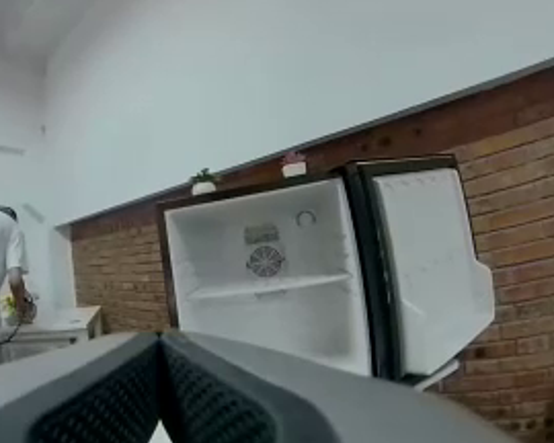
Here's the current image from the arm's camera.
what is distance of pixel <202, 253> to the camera 84 cm
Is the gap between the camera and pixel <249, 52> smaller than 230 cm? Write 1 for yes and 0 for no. 1
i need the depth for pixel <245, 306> 84 cm
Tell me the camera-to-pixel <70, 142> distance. 194 cm
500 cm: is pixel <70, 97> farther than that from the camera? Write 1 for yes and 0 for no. 0
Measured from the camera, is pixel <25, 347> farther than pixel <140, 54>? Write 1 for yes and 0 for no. 0
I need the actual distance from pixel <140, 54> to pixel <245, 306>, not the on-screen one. 159 cm
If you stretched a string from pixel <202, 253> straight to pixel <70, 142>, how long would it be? 187 cm
